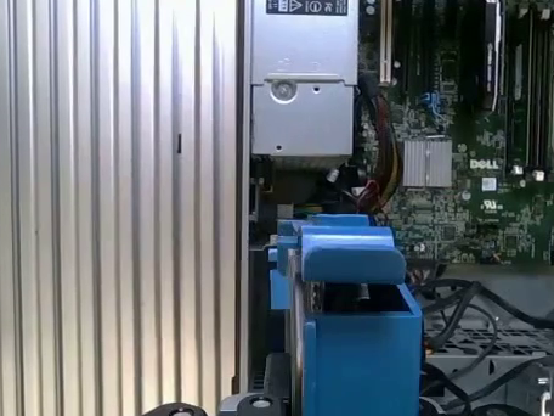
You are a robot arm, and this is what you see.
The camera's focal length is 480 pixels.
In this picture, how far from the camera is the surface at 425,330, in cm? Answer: Estimated at 43.7 cm.
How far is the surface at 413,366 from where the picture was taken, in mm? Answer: Maybe 90 mm.
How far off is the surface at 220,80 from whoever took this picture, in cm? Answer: The depth is 46.7 cm.
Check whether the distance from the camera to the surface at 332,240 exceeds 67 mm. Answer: yes
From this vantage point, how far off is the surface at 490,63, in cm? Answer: I'd say 37.0 cm.
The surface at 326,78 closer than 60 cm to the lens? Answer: yes
